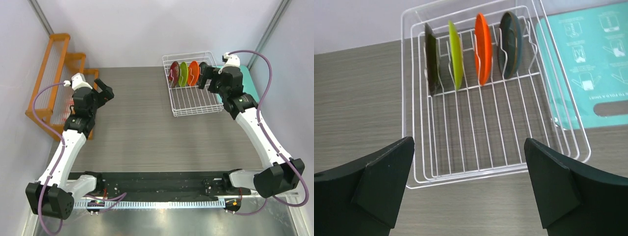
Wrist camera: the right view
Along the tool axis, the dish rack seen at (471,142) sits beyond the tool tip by 6.2 inches.
